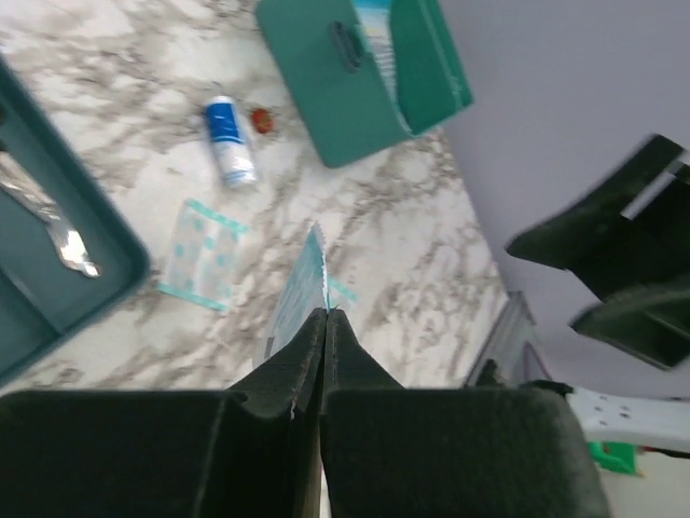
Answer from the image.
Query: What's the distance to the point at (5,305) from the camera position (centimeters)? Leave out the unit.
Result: 27.2
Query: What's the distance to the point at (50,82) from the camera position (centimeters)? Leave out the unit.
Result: 31.4
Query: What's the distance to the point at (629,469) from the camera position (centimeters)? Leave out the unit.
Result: 103.2
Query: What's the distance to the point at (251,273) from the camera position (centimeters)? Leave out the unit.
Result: 41.8
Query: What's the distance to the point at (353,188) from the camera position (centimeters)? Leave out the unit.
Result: 55.4
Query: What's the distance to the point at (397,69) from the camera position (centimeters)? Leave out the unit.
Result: 56.2
